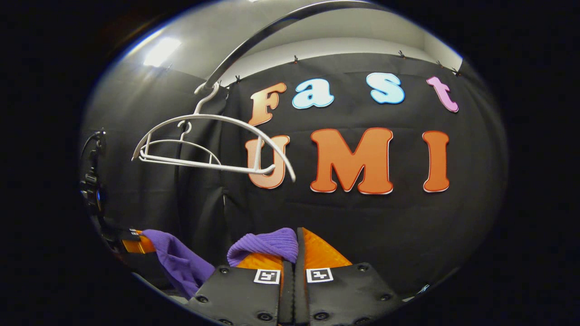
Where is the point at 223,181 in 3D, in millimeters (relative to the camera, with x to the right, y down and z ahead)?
(-561, 139, 1107)

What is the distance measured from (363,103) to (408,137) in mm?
316

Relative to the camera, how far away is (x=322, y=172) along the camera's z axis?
72.5 cm

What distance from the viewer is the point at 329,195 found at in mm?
700

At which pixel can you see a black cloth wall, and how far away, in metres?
(362, 226), 0.603 metres

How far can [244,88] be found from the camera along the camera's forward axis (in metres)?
1.17

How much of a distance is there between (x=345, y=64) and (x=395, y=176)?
2.826ft

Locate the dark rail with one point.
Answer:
(272, 31)

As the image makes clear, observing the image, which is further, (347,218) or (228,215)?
(228,215)

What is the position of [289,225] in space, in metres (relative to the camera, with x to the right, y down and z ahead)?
(-0.010, 0.391, 0.784)

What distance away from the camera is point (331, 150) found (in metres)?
0.72

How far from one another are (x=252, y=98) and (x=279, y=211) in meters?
1.02

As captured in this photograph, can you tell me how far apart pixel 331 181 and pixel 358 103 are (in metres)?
0.50

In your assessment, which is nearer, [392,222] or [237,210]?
[392,222]

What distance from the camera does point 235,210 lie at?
1015mm

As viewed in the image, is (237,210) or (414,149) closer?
(414,149)

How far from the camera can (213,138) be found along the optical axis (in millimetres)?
1150

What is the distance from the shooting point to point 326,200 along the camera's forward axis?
27.69 inches

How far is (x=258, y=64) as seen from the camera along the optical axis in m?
1.30
